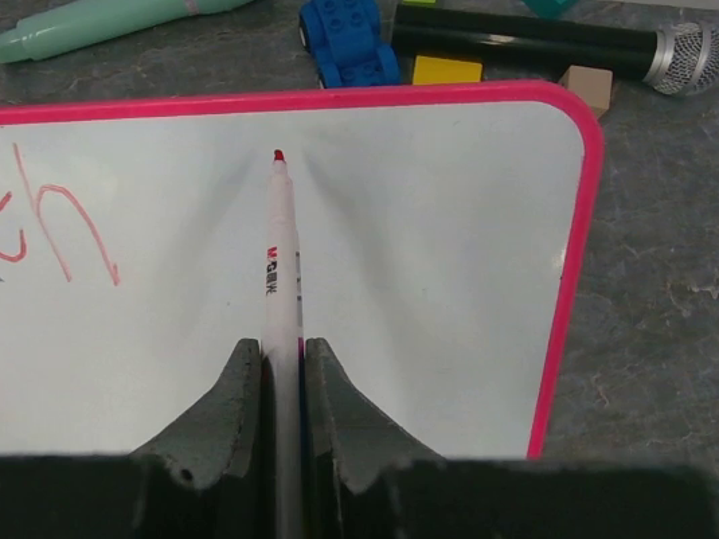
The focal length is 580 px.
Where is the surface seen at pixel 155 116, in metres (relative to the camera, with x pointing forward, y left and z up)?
(0.208, 0.076, 0.057)

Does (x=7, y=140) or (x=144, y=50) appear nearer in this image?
(x=7, y=140)

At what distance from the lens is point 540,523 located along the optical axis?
0.032 metres

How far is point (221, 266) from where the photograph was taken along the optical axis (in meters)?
0.244

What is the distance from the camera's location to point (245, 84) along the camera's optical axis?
1.507 feet

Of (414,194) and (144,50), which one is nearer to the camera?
(414,194)

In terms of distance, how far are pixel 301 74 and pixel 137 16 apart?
13.7 centimetres

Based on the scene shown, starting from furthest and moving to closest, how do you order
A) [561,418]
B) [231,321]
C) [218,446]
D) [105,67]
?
[105,67] → [561,418] → [231,321] → [218,446]

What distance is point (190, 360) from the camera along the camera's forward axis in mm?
268

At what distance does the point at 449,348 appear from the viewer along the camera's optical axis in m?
0.260

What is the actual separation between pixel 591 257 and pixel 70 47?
17.18 inches

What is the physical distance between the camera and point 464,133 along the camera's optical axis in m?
0.215

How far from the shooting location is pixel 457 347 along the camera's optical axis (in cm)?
25.9

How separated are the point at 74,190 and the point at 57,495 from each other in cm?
21.8

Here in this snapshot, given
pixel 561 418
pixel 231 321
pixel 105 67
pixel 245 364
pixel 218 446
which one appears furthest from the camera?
pixel 105 67

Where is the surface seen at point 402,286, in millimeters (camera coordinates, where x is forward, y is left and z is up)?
(247, -17, -7)

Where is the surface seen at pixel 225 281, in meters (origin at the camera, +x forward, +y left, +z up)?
(0.247, 0.059, -0.005)

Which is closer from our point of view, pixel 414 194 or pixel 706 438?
pixel 414 194

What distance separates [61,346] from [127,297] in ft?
0.147

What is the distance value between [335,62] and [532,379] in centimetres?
27.8

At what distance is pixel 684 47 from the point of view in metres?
0.433

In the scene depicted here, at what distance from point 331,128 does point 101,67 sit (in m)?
0.335

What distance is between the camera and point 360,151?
0.219m
